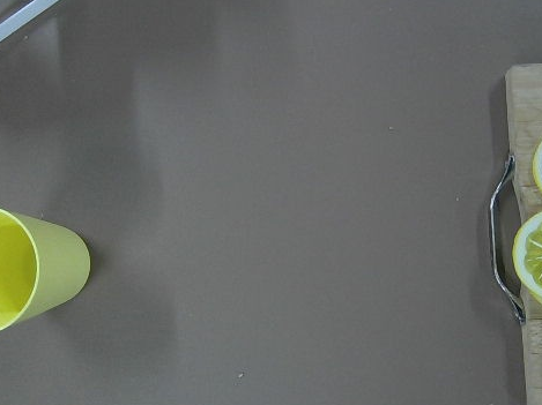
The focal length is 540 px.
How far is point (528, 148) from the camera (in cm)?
36.5
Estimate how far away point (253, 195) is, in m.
0.391
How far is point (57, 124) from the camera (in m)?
0.404
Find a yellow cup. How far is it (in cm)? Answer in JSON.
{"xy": [20, 264], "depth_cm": 38.9}
